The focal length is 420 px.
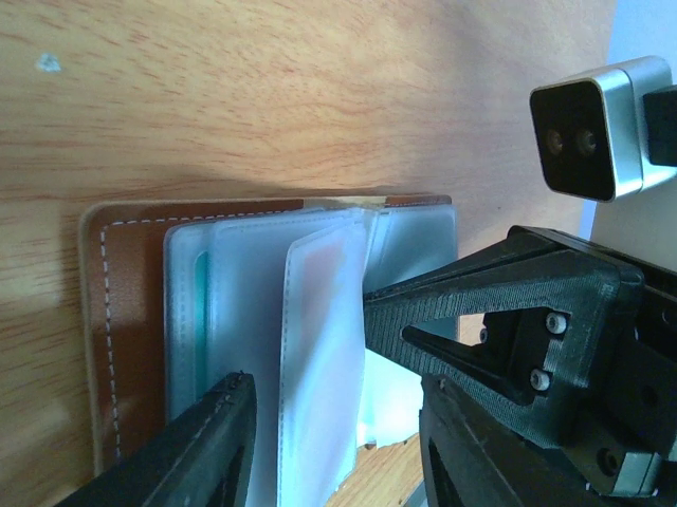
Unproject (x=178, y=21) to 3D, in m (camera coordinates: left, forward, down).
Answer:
(0.032, 0.084, -0.047)

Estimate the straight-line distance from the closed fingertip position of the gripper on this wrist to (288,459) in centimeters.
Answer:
2.3

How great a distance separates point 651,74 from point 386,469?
19.1cm

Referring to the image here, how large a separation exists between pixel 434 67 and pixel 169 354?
5.93 inches

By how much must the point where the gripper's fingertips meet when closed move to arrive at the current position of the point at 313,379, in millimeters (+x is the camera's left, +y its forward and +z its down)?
(6, 12, 0)

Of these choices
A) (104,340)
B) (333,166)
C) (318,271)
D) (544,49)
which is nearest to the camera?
(104,340)

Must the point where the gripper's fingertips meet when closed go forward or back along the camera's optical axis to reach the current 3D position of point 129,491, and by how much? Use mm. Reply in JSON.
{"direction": "back", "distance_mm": 43}

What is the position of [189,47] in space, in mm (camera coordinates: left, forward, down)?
(31, 87, -43)

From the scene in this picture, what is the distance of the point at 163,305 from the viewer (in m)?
0.086

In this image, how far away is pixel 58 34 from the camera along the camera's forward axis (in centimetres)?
6.8

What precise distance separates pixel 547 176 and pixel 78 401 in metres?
0.168

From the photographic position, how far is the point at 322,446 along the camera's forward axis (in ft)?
0.386

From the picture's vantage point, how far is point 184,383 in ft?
0.286

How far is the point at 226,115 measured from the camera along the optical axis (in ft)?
0.317

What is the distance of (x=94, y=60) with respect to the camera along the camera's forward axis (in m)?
0.073

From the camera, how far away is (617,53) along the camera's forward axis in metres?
0.548

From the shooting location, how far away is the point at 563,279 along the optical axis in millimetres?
123

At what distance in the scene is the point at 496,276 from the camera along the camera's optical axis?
13.4cm

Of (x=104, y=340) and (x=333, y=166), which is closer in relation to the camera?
(x=104, y=340)

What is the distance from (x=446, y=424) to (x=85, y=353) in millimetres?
71

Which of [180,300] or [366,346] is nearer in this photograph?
[180,300]

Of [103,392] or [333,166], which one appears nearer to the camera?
[103,392]

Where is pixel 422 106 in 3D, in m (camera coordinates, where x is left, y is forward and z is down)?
(-0.036, 0.169, -0.059)

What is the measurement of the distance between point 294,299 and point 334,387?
0.126 ft

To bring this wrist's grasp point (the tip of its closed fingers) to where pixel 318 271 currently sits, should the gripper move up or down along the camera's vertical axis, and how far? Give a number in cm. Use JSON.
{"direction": "up", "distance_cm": 2.8}

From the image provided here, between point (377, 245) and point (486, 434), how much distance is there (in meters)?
0.086

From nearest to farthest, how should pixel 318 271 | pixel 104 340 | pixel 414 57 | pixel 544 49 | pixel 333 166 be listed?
pixel 104 340 < pixel 318 271 < pixel 333 166 < pixel 414 57 < pixel 544 49
